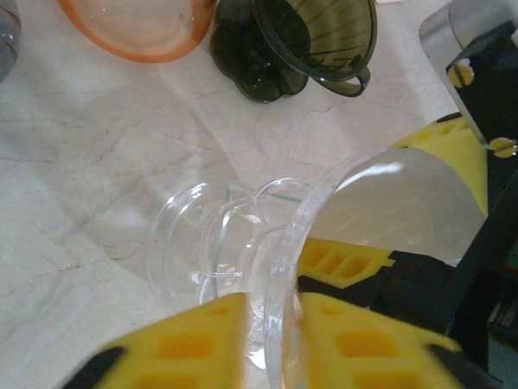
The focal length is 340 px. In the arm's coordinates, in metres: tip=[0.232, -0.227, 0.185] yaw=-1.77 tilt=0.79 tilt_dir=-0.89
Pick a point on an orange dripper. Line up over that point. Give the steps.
Orange dripper: at (130, 16)
Where the gripper would land: (274, 311)
Gap right in the picture: about -0.016 m
Gap up in the picture: about 0.170 m
Picture right, in the arm's axes = (cos(yaw), sin(yaw)) = (cos(-1.77), sin(-1.77)) = (-0.198, -0.980)
Picture up, in the arm's axes = (-sin(yaw), cos(yaw)) = (0.980, -0.198)
Move = gap right * picture right + gap up * picture up = -0.016 * (-0.198, -0.980) + 0.170 * (0.980, -0.198) = (0.170, -0.018) m
Goal = tip + move = (0.232, -0.227) + (0.170, -0.018) = (0.402, -0.245) m
Length of the move = sqrt(0.170^2 + (-0.018)^2) = 0.171 m
Already lined up (within 0.02 m)? 0.171 >= 0.02, so no
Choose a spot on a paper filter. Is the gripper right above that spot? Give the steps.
Paper filter: at (406, 203)
Where the gripper would land: (274, 311)
Gap right in the picture: about 0.077 m
Gap up in the picture: about 0.033 m
Picture right, in the arm's axes = (cos(yaw), sin(yaw)) = (cos(-1.77), sin(-1.77)) = (-0.198, -0.980)
Picture up, in the arm's axes = (-sin(yaw), cos(yaw)) = (0.980, -0.198)
Move = gap right * picture right + gap up * picture up = 0.077 * (-0.198, -0.980) + 0.033 * (0.980, -0.198) = (0.017, -0.082) m
Goal = tip + move = (0.232, -0.227) + (0.017, -0.082) = (0.249, -0.309) m
Length of the move = sqrt(0.017^2 + (-0.082)^2) = 0.084 m
Lined up (within 0.02 m)? 0.084 >= 0.02, so no
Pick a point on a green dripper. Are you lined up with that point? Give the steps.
Green dripper: at (312, 24)
Where the gripper would land: (274, 311)
Gap right in the picture: about 0.116 m
Gap up in the picture: about 0.186 m
Picture right, in the arm's axes = (cos(yaw), sin(yaw)) = (cos(-1.77), sin(-1.77)) = (-0.198, -0.980)
Picture up, in the arm's axes = (-sin(yaw), cos(yaw)) = (0.980, -0.198)
Move = gap right * picture right + gap up * picture up = 0.116 * (-0.198, -0.980) + 0.186 * (0.980, -0.198) = (0.159, -0.151) m
Goal = tip + move = (0.232, -0.227) + (0.159, -0.151) = (0.391, -0.378) m
Length of the move = sqrt(0.159^2 + (-0.151)^2) = 0.219 m
Lined up (within 0.02 m)? 0.219 >= 0.02, so no
